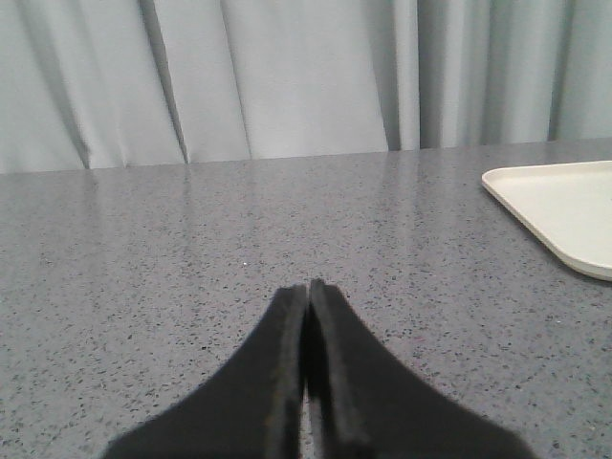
**Question:** The spot at (25, 290) or the spot at (212, 67): which one is nearer the camera? Use a full sentence.
**Answer:** Of the spot at (25, 290) and the spot at (212, 67), the camera is closer to the spot at (25, 290).

**Question:** Guess how far the spot at (293, 308) is from the lens. Use a full sentence.
**Answer:** Judging by eye, the spot at (293, 308) is 0.105m from the camera.

**Question:** From the camera, how far is the spot at (491, 331)? Use a full sentence.
**Answer:** The estimated depth of the spot at (491, 331) from the camera is 0.259m.

**Question:** distance from camera to the spot at (192, 120)? Use a full sentence.
**Answer:** The camera sees the spot at (192, 120) at a depth of 0.619m.

**Question:** the spot at (571, 69) further from lens than the spot at (21, 412)
Reply YES or NO.
**Answer:** YES

**Question:** how far between the spot at (21, 412) and the spot at (293, 308)
Use a full sentence.
**Answer:** Going straight from the spot at (21, 412) to the spot at (293, 308) covers 0.196m.

**Question:** Give the 3D distance separating the spot at (491, 331) and the spot at (192, 120). Use a full sentence.
**Answer:** Taking depth into account, the spot at (491, 331) and the spot at (192, 120) are 0.476m apart.

